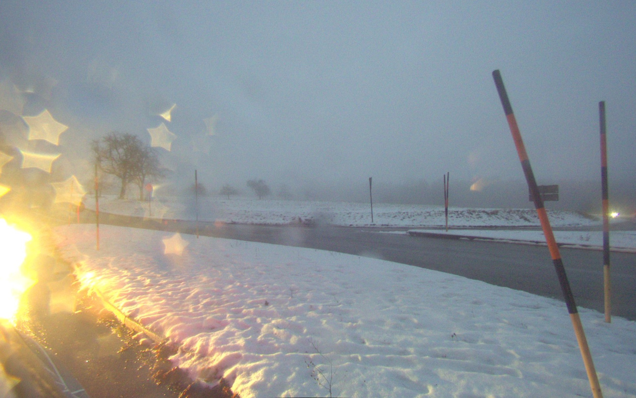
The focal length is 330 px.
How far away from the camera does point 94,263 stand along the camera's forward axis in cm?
703

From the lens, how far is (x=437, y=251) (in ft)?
29.5

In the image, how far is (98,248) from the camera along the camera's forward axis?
8.79 metres

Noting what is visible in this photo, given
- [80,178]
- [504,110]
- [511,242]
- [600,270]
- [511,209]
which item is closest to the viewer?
[504,110]

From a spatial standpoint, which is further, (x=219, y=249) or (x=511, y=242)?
(x=511, y=242)

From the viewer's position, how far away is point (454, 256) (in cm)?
829

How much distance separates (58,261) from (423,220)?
66.9ft

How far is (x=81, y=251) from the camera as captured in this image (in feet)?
28.9

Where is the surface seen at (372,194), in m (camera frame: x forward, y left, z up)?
(21.28, -3.80, 0.18)

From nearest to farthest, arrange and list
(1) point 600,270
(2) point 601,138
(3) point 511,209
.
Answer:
(2) point 601,138, (1) point 600,270, (3) point 511,209

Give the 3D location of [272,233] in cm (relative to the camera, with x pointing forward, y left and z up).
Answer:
(1446, 177, -152)

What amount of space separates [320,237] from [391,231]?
15.9 feet

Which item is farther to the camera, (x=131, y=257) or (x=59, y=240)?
(x=59, y=240)

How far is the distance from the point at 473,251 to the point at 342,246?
3.71 m

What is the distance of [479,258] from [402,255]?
182cm

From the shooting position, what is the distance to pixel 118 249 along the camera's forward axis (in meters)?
8.77

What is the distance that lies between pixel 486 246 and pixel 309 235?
6.39 metres

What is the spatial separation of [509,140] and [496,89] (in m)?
0.34

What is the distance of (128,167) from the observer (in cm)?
3932

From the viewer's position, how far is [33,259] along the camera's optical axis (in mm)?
8452

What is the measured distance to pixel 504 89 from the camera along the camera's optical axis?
7.26 feet

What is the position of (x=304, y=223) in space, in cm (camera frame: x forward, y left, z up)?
(1993, 52, -150)

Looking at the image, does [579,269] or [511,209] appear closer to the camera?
[579,269]
